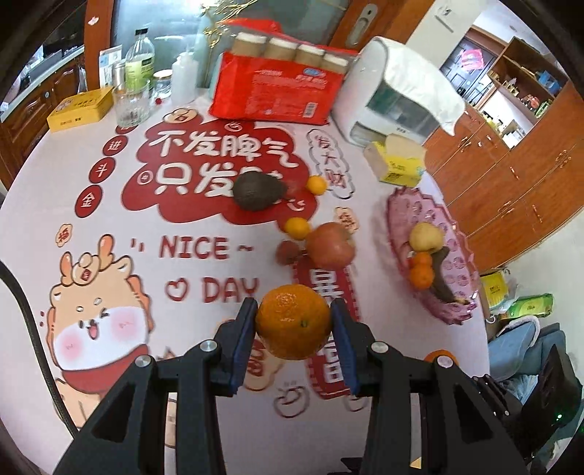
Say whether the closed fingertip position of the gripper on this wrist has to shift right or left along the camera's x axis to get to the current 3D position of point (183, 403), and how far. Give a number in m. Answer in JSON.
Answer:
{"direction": "left", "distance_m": 0.031}

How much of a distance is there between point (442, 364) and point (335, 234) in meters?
0.232

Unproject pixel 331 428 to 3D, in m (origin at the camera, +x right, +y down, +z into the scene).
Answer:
(0.052, 0.232, 0.216)

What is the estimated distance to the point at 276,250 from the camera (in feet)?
0.960

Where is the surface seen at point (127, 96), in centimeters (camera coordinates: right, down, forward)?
(-34.8, -32.3, 29.9)

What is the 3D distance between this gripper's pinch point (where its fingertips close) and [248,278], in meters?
0.157

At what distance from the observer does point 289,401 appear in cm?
22.3

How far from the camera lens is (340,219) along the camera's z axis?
37.8 cm

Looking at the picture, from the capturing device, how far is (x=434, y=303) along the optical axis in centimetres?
33.0

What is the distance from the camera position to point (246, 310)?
103 mm

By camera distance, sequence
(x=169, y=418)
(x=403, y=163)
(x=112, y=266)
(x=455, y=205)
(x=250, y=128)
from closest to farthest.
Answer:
(x=169, y=418)
(x=112, y=266)
(x=250, y=128)
(x=403, y=163)
(x=455, y=205)

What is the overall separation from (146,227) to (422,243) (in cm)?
45.1

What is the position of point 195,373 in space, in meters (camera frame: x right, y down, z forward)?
(-0.032, 0.042, 0.062)

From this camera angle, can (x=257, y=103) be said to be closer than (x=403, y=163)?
Yes

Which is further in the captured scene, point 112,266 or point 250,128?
point 250,128

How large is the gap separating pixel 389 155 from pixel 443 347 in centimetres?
43.0

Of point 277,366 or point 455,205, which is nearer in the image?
point 277,366

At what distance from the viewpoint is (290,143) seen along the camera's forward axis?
0.435 metres

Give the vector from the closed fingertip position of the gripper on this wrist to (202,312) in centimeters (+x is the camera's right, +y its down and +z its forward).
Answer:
(-10.2, 4.1, 11.0)

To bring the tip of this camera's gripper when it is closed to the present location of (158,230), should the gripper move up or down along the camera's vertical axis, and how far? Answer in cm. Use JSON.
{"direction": "up", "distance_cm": 5.8}

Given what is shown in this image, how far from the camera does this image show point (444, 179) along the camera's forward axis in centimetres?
164.4

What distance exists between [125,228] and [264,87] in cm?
35.9

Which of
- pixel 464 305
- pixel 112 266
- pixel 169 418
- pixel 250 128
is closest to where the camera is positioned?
pixel 169 418

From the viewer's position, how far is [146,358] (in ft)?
0.212

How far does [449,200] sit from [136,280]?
7.155 ft

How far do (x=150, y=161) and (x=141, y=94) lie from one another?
200 mm

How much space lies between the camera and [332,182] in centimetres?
41.7
